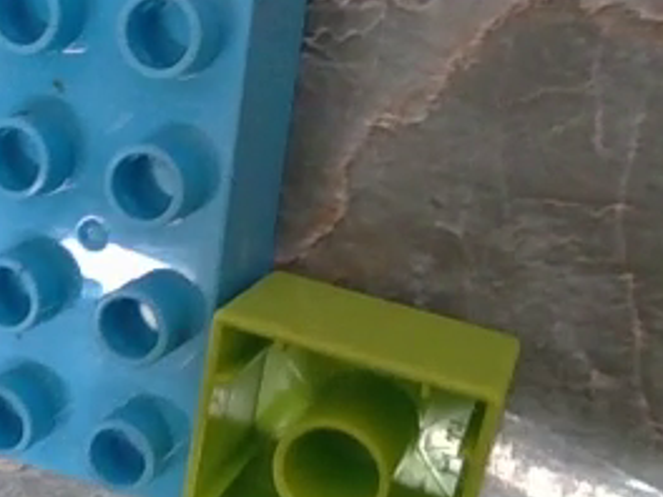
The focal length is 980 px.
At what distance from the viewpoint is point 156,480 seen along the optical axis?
11.5 cm

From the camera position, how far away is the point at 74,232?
0.369 feet

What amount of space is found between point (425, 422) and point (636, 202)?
0.035m

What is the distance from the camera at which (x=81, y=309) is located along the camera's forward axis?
11.4 cm

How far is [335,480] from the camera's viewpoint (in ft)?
0.370

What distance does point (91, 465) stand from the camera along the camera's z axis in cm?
11.3

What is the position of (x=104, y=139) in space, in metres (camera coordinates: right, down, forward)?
(-0.025, -0.012, 0.108)

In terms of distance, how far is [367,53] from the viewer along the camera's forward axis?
0.386ft

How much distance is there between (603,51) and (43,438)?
0.261 feet

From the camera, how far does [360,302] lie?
4.55 inches

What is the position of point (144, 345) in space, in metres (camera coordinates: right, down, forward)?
(-0.021, 0.011, 0.111)

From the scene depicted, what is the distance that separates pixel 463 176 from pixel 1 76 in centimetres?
5.5

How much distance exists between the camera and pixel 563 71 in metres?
0.112

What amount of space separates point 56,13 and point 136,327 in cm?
3.6

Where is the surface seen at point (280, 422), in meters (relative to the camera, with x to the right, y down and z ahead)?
(-0.006, 0.022, 0.120)

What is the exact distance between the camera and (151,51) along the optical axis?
10.2 centimetres

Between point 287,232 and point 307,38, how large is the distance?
0.024 meters
